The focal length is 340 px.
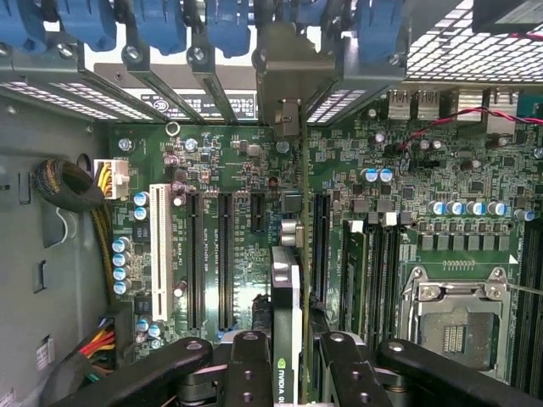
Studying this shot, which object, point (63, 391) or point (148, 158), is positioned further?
point (148, 158)

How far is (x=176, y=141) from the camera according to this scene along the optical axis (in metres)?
0.212

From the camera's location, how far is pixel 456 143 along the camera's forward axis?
0.216 metres

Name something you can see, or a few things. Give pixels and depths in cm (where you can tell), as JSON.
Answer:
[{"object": "motherboard", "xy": [254, 169], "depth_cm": 21.5}, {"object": "gpu", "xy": [286, 297]}]

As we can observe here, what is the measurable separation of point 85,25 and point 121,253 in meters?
0.152

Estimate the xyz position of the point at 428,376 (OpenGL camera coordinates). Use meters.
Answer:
(0.041, -0.044, -0.086)

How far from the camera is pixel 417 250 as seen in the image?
222mm

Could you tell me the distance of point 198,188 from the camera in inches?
8.48

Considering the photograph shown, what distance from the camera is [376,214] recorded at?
205 millimetres

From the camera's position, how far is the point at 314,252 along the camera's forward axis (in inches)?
8.63

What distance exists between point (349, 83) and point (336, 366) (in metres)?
0.087

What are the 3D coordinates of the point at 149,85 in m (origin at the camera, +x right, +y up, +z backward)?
(-0.044, 0.044, -0.120)

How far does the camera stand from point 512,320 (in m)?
0.229

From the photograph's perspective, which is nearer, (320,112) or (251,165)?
(320,112)

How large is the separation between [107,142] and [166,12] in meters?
0.153

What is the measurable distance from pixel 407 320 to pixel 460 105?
0.459 ft

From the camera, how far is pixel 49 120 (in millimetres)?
163

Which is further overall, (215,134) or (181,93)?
(215,134)
